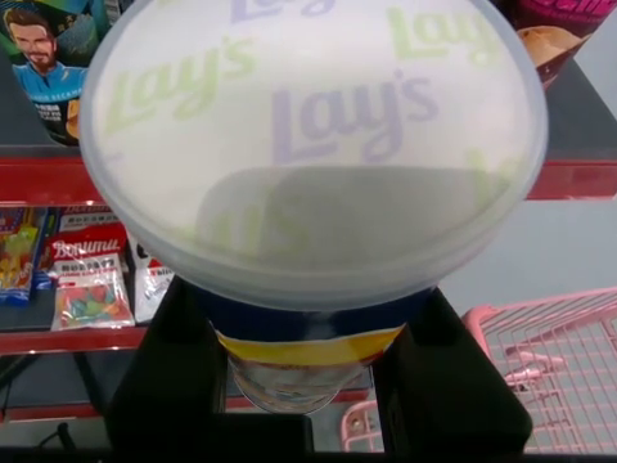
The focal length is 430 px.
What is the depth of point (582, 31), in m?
0.30
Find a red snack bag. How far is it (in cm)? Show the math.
Location: (89, 269)
Endpoints: (88, 228), (92, 327)
Size in pixels = √((92 - 88)² + (327 - 228)²) = 99 px
Physical size ≈ 16.4 cm
Distance from the camera = focal length · physical size / size in pixels = 430 · 16.4 / 99 = 71.2 cm
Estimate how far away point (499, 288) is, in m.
1.36
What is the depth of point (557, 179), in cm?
38.9
